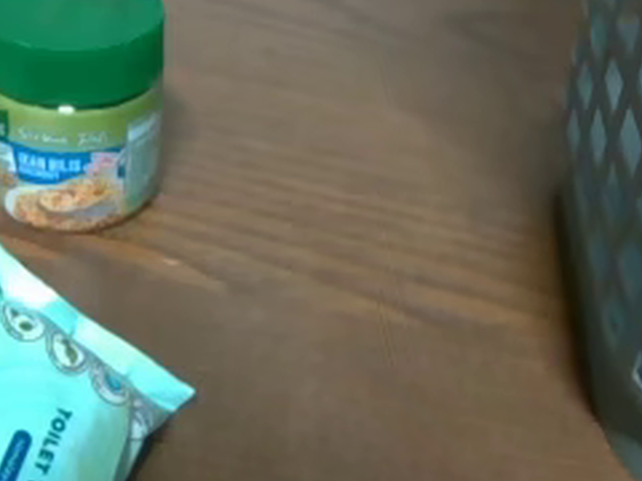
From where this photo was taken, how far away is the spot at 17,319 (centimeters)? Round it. Close to 24 cm.
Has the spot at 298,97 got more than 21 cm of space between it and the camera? yes
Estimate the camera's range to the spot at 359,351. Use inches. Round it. Maybe 13 in.
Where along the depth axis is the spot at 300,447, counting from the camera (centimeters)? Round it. Approximately 29 cm.
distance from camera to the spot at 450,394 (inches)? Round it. I'd estimate 12 in.
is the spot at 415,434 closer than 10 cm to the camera no
